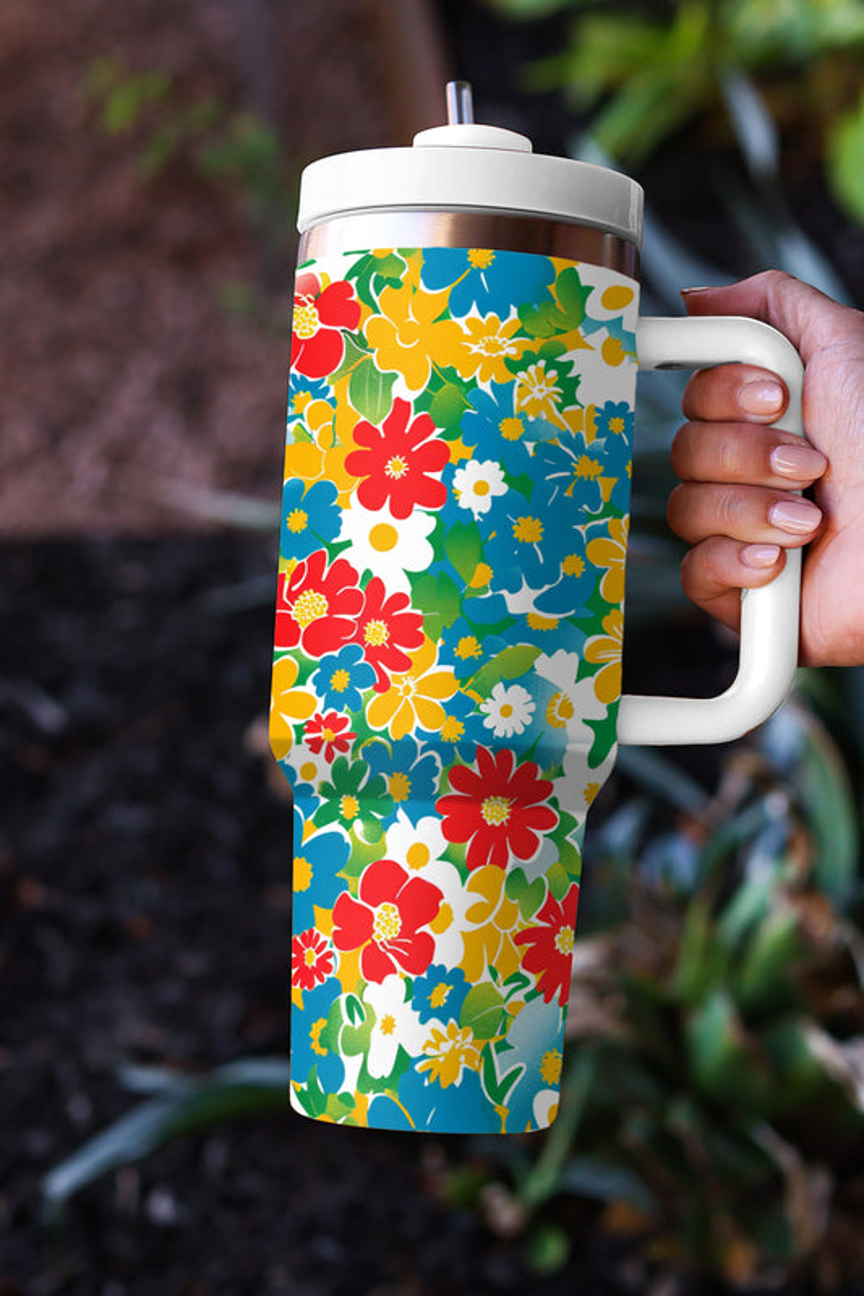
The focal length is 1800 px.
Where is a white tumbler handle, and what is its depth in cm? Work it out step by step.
Pixel: (757, 604)
Edge pixels: (725, 740), (728, 315)
Span in pixels = √((728 - 725)² + (740 - 315)²) = 425 px
Real span ≈ 12.9 cm
Depth = focal length × real span / span in pixels = 1800 × 12.9 / 425 = 54.6 cm
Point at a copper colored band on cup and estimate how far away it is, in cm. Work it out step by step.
Pixel: (470, 236)
Edge pixels: (308, 229), (636, 248)
Span in pixels = √((636 - 308)² + (248 - 229)²) = 329 px
Real span ≈ 9.5 cm
Depth = focal length × real span / span in pixels = 1800 × 9.5 / 329 = 52.0 cm
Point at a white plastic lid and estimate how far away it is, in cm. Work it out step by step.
Pixel: (472, 180)
Edge pixels: (303, 174), (641, 190)
Span in pixels = √((641 - 303)² + (190 - 174)²) = 338 px
Real span ≈ 9.7 cm
Depth = focal length × real span / span in pixels = 1800 × 9.7 / 338 = 51.7 cm
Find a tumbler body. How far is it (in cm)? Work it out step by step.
Pixel: (446, 646)
Edge pixels: (420, 1126), (472, 211)
Span in pixels = √((472 - 420)² + (1126 - 211)²) = 916 px
Real span ≈ 26.8 cm
Depth = focal length × real span / span in pixels = 1800 × 26.8 / 916 = 52.7 cm
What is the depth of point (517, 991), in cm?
54.1
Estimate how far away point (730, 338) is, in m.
0.547
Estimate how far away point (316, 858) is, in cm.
54.6
